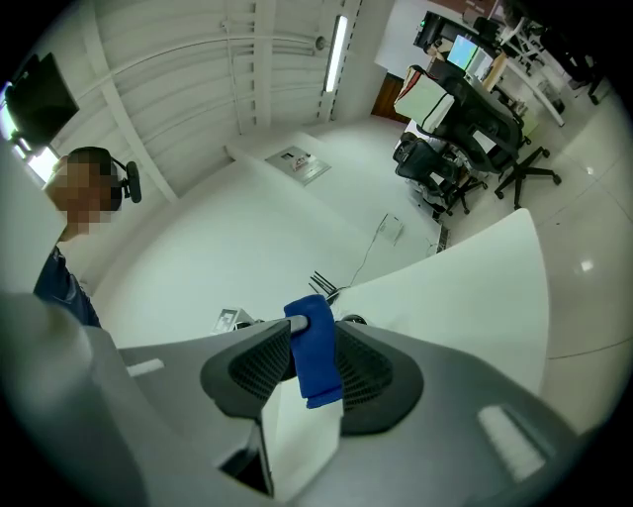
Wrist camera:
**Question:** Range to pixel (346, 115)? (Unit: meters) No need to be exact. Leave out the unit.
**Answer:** 2.6

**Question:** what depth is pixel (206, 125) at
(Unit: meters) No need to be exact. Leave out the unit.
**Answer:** 1.2

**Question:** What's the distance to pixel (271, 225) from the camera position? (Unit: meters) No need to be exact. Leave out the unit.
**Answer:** 1.4

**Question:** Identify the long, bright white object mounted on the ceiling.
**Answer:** It is a ceiling light.

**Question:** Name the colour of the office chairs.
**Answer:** Black

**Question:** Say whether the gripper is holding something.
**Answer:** Yes, the gripper is holding a blue object between its jaws.

